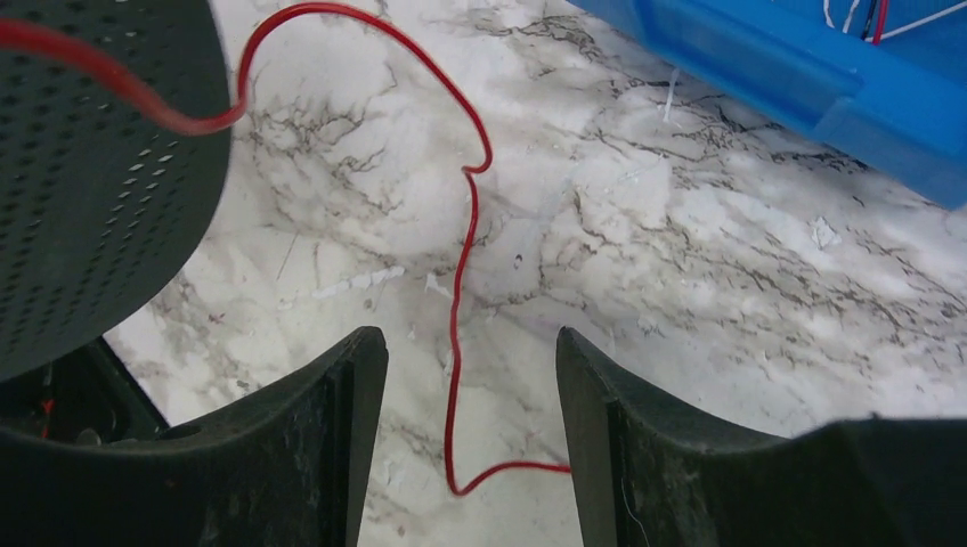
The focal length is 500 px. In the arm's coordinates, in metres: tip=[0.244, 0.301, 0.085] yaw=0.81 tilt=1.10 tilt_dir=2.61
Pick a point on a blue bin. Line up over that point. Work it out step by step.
Blue bin: pixel (871, 99)
Spot straight below the gripper: (543, 346)
Gap right in the picture ≈ 0.109 m
Gap up in the picture ≈ 0.058 m
Picture right, in the arm's axes = (cos(yaw), sin(yaw)) = (cos(0.81), sin(0.81)) = (0.689, 0.724)
Picture up, in the arm's axes = (-sin(yaw), cos(yaw)) = (-0.724, 0.689)
Move = gap right × picture right + gap up × picture up = 0.109 × (0.689, 0.724) + 0.058 × (-0.724, 0.689) = (0.033, 0.119) m
Goal = tip + move = (0.244, 0.301) + (0.033, 0.119) = (0.277, 0.420) m
Length of the move = √(0.033² + 0.119²) = 0.123 m
Lined up before moving (within 0.02 m)? 0.123 ≥ 0.02, so no
